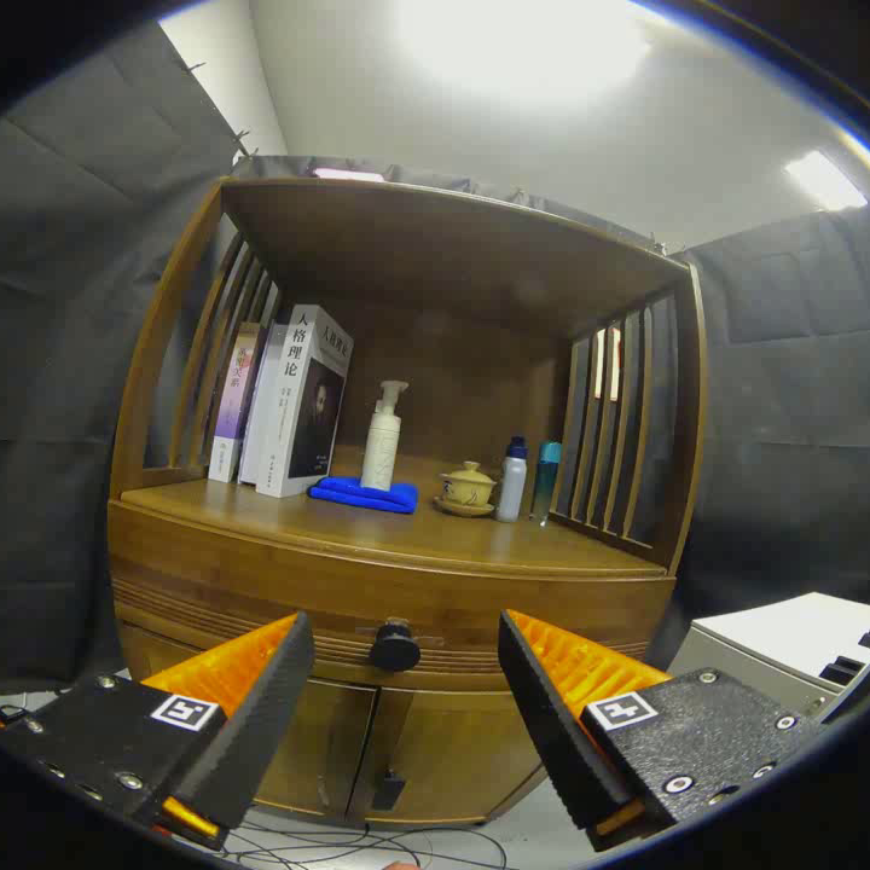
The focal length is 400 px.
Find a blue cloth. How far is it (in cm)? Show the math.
Pixel: (342, 491)
Endpoints: (312, 487), (418, 500)
Size in the image = √((418 - 312)² + (500 - 487)²) = 107 px
Real size ≈ 13.2 cm
Distance from the camera = focal length · real size / size in the image = 400 · 13.2 / 107 = 49.3 cm
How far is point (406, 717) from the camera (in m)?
0.267
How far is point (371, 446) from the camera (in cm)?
53.2
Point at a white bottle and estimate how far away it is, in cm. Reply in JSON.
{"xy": [386, 424], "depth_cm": 53.1}
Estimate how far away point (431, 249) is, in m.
0.423
